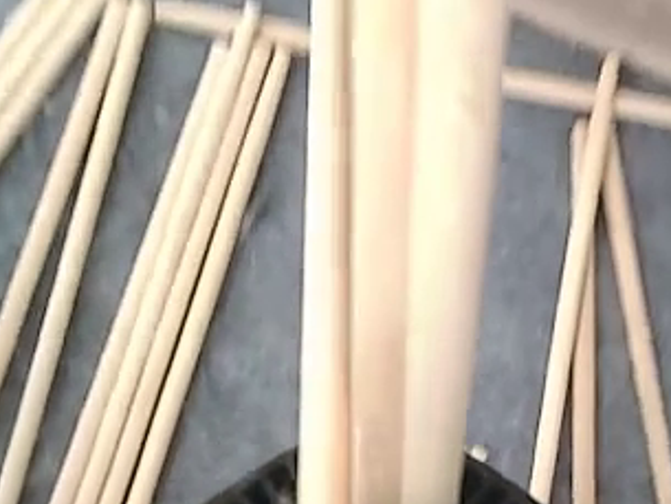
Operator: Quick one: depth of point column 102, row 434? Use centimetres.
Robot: 26.9cm
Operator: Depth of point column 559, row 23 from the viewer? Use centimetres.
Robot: 26.2cm
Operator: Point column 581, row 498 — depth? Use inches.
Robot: 10.0in
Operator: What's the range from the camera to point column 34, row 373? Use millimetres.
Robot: 271mm
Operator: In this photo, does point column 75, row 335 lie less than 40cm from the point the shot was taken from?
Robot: yep
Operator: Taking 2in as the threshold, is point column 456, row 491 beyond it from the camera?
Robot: yep
